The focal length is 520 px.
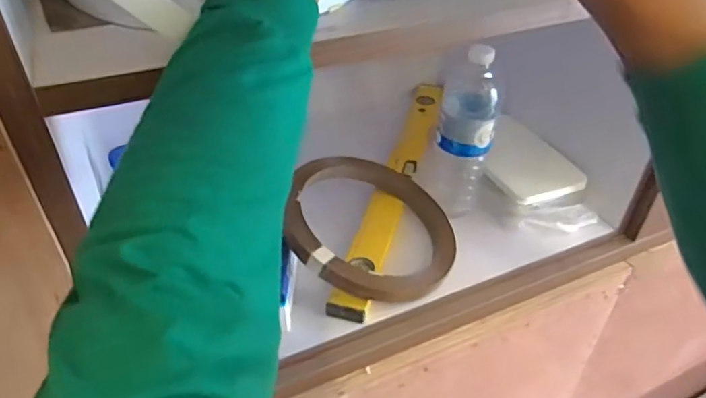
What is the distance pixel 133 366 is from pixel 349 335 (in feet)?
1.386

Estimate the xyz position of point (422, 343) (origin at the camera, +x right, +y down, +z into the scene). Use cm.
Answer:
(8.7, 18.1, 65.1)

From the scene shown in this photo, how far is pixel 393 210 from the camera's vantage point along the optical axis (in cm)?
75.9

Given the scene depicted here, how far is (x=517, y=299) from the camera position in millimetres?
707

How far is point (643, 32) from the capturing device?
0.692 feet

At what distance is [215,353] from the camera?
0.234m

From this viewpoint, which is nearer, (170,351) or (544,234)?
(170,351)

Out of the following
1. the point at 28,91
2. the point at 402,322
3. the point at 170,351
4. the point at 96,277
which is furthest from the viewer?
the point at 402,322

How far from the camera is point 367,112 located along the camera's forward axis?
1.030 meters

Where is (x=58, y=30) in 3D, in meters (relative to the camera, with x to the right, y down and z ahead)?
(-0.217, -0.125, 0.383)

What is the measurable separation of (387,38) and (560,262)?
1.735ft

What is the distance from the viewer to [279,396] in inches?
22.88

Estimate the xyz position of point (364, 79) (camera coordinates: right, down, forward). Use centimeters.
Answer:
(2.2, -23.1, 100.6)

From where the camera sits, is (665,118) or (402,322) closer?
(665,118)

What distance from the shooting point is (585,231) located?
2.387ft

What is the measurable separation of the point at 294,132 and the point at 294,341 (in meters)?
0.338

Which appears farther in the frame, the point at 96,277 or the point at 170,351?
the point at 96,277

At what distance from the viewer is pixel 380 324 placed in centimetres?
62.1

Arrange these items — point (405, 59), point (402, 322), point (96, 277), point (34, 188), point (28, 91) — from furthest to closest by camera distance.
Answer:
1. point (405, 59)
2. point (402, 322)
3. point (34, 188)
4. point (28, 91)
5. point (96, 277)

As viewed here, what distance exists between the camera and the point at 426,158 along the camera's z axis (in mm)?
862

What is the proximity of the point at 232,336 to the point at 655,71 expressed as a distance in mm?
228

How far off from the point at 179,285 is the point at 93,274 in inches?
1.62

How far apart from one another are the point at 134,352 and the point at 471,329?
0.542 metres
